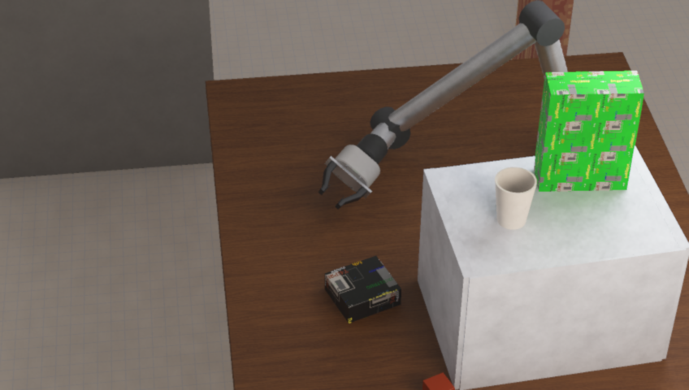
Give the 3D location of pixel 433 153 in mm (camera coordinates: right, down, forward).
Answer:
(180, -85, 2958)

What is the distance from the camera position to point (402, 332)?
2.58m

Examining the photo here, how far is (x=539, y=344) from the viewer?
244.4 cm

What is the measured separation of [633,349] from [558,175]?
33.3 cm

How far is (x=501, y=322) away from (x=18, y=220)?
5.870 ft

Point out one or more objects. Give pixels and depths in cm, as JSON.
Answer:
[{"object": "cup", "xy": [513, 196], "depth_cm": 233.6}]

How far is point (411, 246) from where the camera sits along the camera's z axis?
2749mm

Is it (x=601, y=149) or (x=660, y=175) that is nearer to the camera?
(x=601, y=149)

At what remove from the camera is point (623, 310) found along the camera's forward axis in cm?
243.0

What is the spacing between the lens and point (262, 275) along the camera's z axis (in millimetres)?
2687

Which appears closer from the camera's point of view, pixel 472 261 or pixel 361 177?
pixel 472 261

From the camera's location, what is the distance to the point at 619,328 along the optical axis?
2458 mm

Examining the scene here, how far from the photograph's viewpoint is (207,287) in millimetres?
3614

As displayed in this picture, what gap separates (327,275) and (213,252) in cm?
112.1

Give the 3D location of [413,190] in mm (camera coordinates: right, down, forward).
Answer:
(136, -9, 2871)

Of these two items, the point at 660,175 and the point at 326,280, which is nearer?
the point at 326,280

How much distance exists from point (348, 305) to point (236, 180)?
44.4 cm

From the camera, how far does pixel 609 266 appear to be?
2.35 metres
